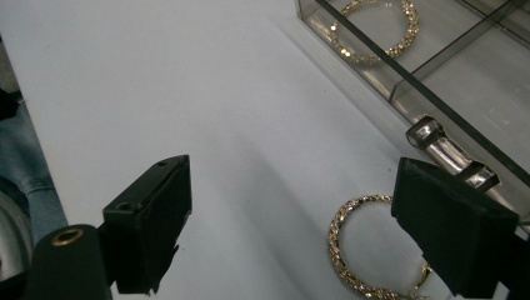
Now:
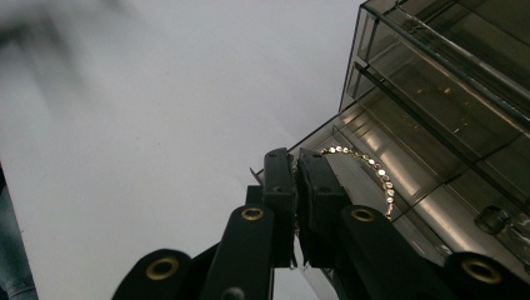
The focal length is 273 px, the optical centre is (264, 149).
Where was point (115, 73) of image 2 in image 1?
out of view
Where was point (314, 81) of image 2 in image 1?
out of view
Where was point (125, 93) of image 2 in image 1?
out of view
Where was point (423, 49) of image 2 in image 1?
out of view
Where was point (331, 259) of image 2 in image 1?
on the gripper
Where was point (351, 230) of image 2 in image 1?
on the gripper
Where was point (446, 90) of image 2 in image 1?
out of view
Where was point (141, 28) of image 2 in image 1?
out of view
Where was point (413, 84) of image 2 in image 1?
out of view
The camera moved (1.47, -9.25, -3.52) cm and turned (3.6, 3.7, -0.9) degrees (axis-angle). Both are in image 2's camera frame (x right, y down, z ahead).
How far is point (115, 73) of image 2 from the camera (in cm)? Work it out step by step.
Match in image 1: out of view, so can't triangulate
Depth ≈ 27.1 cm
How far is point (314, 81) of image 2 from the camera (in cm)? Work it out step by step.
Match in image 1: out of view, so can't triangulate
Depth ≈ 22.9 cm
